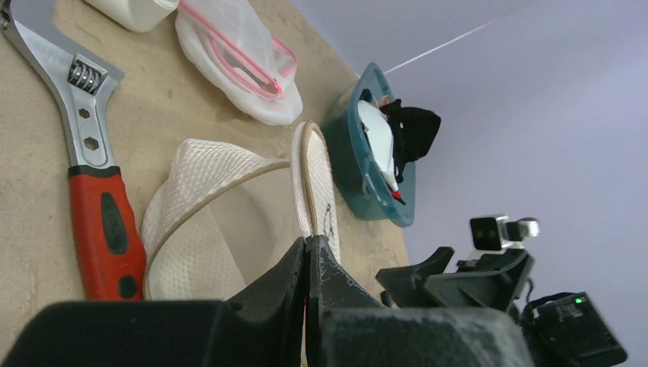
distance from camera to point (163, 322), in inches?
1.3
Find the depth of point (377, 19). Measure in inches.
29.5
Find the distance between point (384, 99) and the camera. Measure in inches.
26.5
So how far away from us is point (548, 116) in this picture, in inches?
28.7
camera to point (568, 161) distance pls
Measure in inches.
27.4
